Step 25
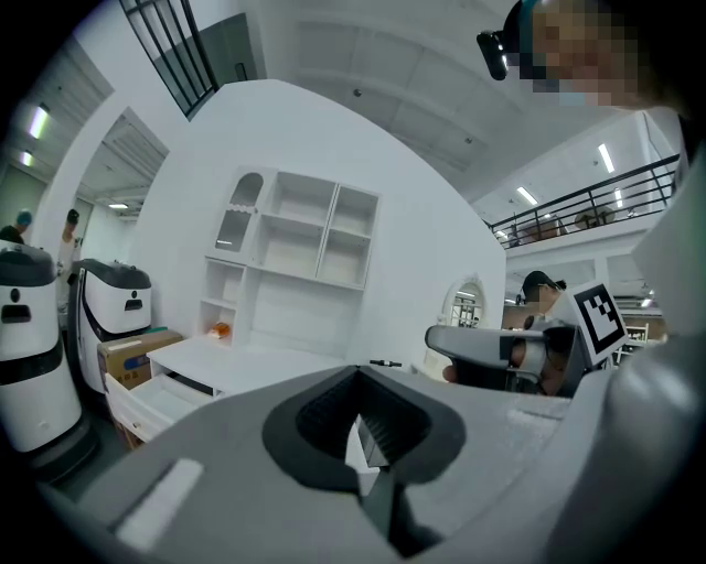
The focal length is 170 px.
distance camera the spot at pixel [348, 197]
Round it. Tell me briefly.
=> Roughly 1.0 meters.
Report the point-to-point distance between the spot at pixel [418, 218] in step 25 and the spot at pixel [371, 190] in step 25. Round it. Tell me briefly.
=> It comes to 0.4 meters.
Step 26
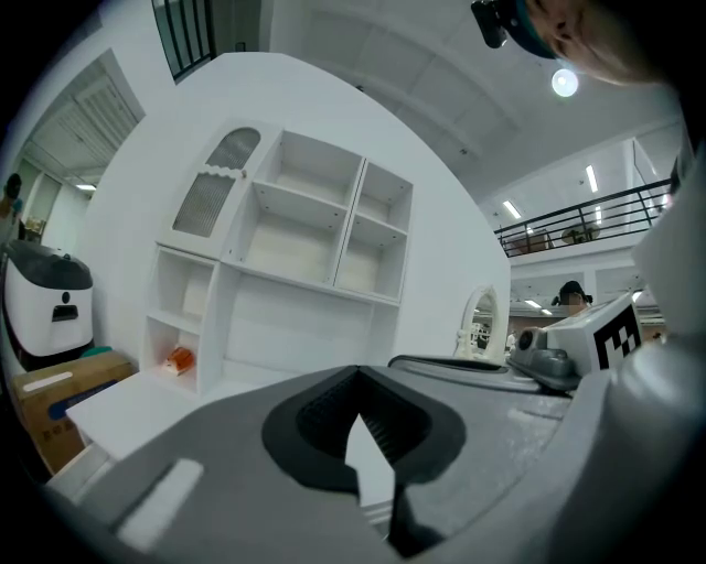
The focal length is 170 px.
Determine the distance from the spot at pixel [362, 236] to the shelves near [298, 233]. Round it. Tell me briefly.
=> roughly 0.3 meters
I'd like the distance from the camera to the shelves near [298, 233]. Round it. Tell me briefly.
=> Roughly 0.7 meters.
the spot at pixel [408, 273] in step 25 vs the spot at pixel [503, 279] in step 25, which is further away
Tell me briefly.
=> Looks like the spot at pixel [503, 279] in step 25.
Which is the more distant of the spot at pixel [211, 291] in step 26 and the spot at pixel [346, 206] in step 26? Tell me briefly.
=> The spot at pixel [346, 206] in step 26, I'd say.
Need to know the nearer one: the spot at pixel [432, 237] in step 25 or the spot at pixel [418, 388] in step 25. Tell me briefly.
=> The spot at pixel [418, 388] in step 25 is closest.
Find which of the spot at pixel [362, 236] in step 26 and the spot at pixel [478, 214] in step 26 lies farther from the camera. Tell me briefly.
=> That's the spot at pixel [478, 214] in step 26.
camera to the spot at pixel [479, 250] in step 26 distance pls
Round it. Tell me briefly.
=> I'd say 1.2 meters.
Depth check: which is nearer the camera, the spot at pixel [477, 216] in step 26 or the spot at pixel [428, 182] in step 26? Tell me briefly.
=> The spot at pixel [428, 182] in step 26 sits closer.
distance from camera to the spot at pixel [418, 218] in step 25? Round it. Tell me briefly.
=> Depth: 1.3 meters.
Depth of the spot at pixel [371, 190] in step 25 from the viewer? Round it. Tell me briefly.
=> The camera is 1.2 meters from the spot at pixel [371, 190] in step 25.
